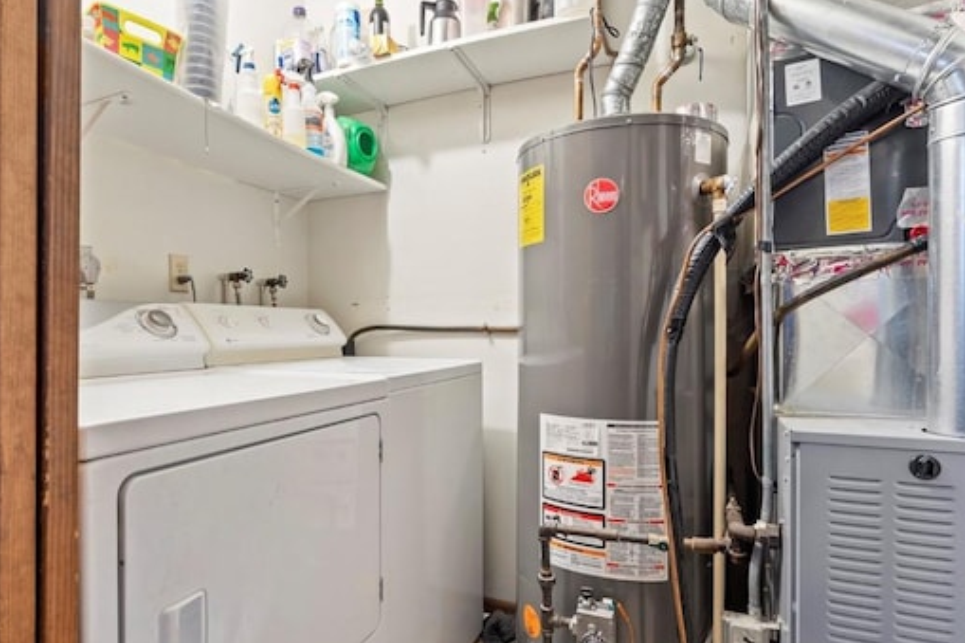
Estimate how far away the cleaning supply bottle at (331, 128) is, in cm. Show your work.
Edges: (326, 91), (338, 165)
Real size ≈ 28.6 cm
Size in pixels = √((338 − 326)² + (165 − 91)²) = 75 px
Focal length ≈ 530 px
Distance from the camera = focal length × real size ÷ size in pixels = 530 × 28.6 ÷ 75 = 202.1 cm
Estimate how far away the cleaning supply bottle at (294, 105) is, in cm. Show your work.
Edges: (292, 72), (295, 146)
Real size ≈ 26.0 cm
Size in pixels = √((295 − 292)² + (146 − 72)²) = 74 px
Distance from the camera = focal length × real size ÷ size in pixels = 530 × 26.0 ÷ 74 = 186.2 cm
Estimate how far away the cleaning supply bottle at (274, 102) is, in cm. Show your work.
Edges: (275, 68), (275, 135)
Real size ≈ 23.1 cm
Size in pixels = 135 − 68 = 67 px
Distance from the camera = focal length × real size ÷ size in pixels = 530 × 23.1 ÷ 67 = 182.7 cm
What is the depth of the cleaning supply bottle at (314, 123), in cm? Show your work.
Edges: (312, 83), (316, 155)
Real size ≈ 25.9 cm
Size in pixels = √((316 − 312)² + (155 − 83)²) = 72 px
Distance from the camera = focal length × real size ÷ size in pixels = 530 × 25.9 ÷ 72 = 190.7 cm
